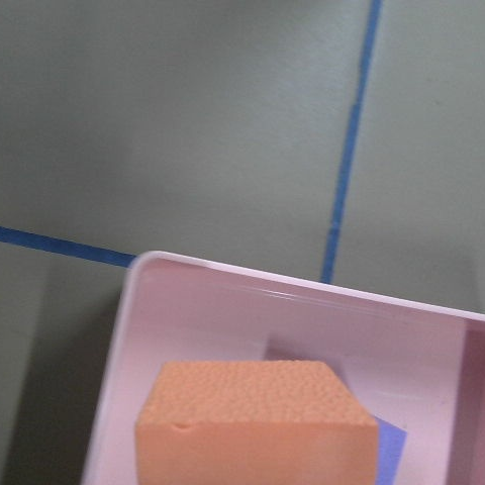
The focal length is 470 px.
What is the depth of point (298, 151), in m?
0.375
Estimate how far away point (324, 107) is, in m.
0.381
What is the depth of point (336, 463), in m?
0.099
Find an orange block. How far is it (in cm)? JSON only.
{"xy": [254, 424], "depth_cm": 9.9}
